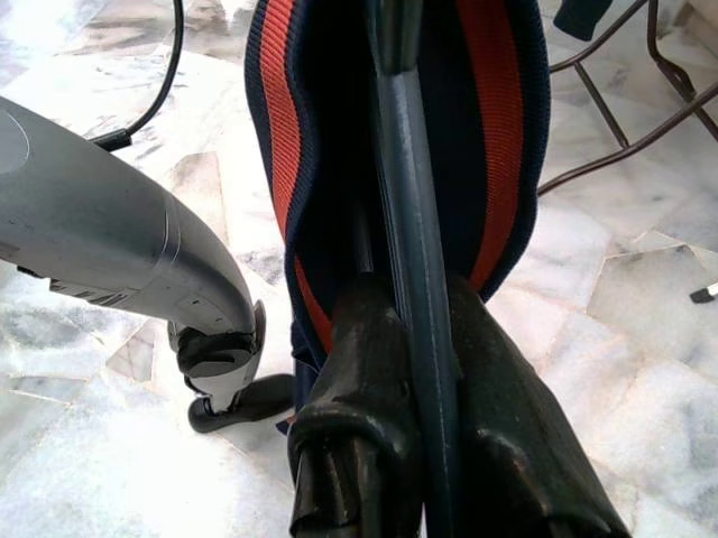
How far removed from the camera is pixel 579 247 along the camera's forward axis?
3.298 feet

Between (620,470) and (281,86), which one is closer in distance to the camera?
(281,86)

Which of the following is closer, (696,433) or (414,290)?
(414,290)

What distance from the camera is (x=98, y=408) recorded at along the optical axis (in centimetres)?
79.6

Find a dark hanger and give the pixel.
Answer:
[410, 213]

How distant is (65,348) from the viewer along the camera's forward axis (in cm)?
85.9

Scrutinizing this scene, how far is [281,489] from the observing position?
722 millimetres

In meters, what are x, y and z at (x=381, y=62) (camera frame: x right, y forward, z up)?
(0.003, 0.063, 0.029)

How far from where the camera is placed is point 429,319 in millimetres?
62

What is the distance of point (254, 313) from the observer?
18.59 inches

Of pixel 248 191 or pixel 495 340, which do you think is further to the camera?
pixel 248 191

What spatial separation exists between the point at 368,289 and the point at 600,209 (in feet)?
3.762

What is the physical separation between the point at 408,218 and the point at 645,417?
92.6cm

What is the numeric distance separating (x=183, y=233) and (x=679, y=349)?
3.082 feet

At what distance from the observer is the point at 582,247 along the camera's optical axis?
1005 millimetres

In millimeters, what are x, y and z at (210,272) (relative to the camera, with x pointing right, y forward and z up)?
(-120, 362, -7)

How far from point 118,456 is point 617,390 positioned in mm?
880

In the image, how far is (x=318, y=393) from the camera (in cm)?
6.1
